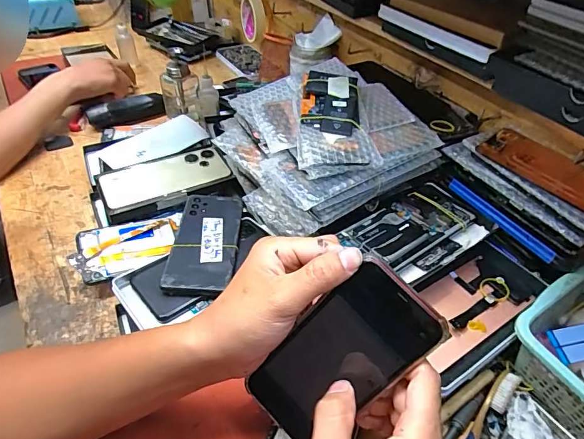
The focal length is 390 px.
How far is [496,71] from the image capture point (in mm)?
397

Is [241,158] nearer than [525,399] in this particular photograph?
No

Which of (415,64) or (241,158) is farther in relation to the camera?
(415,64)

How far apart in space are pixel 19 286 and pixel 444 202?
19.59 inches

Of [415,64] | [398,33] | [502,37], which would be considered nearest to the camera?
[502,37]

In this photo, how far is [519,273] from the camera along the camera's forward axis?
0.43 m

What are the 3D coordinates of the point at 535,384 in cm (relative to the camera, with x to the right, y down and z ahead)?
(23.0, 15.6, 36.8)

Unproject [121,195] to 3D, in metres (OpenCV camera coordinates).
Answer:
(-0.230, -0.032, 0.536)

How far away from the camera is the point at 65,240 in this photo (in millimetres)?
498

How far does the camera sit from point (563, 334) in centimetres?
36.1

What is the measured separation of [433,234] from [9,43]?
102.5cm

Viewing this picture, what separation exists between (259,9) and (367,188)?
623mm

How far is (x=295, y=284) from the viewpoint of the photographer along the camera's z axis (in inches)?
10.16

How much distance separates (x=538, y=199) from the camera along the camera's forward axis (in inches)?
15.61

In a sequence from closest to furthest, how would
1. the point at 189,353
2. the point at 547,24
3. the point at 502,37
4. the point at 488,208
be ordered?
1. the point at 189,353
2. the point at 547,24
3. the point at 502,37
4. the point at 488,208

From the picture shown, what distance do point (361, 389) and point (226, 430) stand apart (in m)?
0.14

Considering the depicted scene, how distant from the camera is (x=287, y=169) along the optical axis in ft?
1.37

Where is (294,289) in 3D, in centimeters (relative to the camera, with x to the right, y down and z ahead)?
(0.2, 4.5, 25.6)

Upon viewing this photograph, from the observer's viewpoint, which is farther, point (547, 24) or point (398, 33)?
point (398, 33)

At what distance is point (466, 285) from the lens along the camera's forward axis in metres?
0.42

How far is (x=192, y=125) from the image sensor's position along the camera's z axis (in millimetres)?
659

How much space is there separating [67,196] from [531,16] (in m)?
0.59

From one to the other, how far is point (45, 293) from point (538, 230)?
0.54m
